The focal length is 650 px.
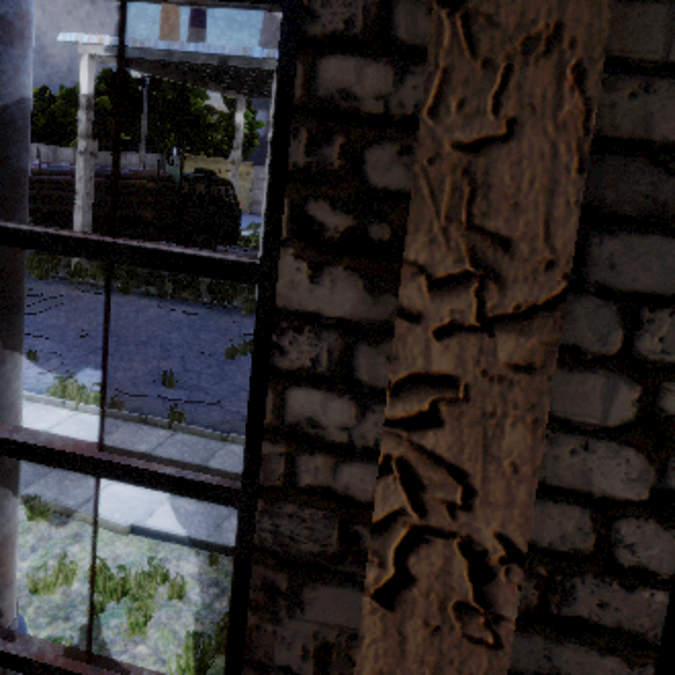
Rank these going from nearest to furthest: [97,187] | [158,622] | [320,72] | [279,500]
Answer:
[320,72]
[279,500]
[158,622]
[97,187]

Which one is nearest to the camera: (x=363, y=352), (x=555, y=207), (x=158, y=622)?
(x=555, y=207)

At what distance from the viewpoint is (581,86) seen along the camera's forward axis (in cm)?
140

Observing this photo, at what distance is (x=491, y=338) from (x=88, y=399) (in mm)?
12468

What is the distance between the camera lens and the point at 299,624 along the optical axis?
291 cm

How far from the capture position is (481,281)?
61.7 inches

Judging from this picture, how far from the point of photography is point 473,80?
4.78 feet

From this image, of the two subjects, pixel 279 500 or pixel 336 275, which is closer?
pixel 336 275

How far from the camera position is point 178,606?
812cm

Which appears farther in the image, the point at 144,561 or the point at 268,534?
the point at 144,561

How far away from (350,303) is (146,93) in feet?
156

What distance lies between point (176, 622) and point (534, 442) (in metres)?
7.22

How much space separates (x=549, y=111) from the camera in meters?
1.43

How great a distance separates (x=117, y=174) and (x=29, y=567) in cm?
2066

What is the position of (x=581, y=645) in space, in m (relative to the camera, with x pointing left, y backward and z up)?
(-0.93, -2.60, -1.15)

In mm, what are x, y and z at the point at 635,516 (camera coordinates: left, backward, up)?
(-1087, -2426, -635)

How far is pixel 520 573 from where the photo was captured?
1729 millimetres

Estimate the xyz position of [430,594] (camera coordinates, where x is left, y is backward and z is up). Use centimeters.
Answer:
(-25, -181, -66)

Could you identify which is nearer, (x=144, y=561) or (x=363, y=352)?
(x=363, y=352)

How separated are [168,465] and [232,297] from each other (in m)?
19.2

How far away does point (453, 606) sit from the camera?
1.80 metres

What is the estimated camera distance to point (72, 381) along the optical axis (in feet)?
43.2

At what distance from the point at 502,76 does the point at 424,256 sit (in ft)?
1.52
